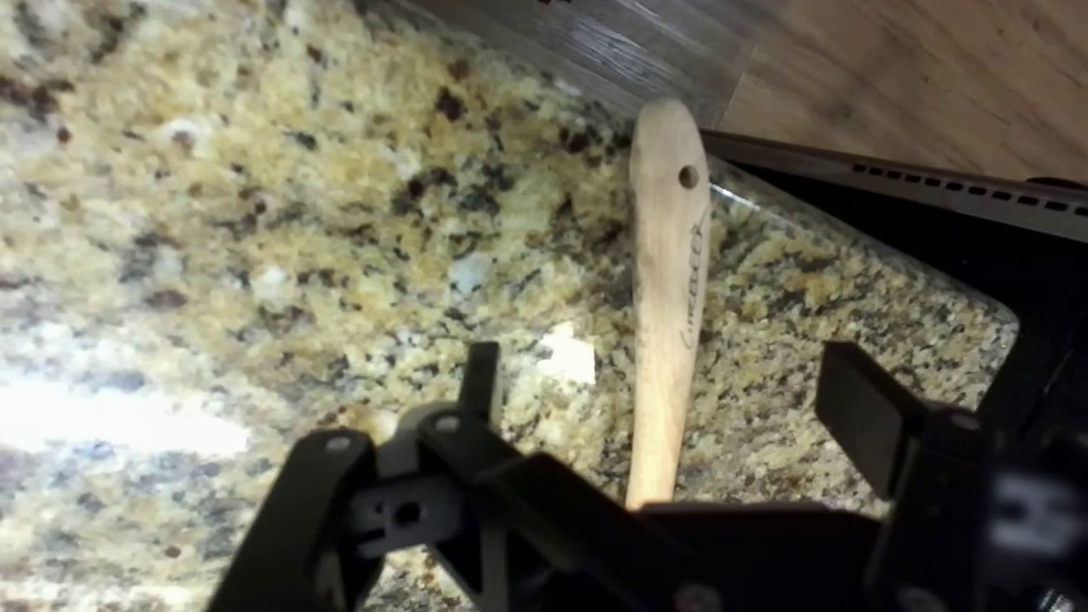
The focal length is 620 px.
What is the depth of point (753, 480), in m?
0.25
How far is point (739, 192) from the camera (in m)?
0.20
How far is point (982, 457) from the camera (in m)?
0.10
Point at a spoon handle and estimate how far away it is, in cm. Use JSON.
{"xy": [665, 281], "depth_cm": 17.3}
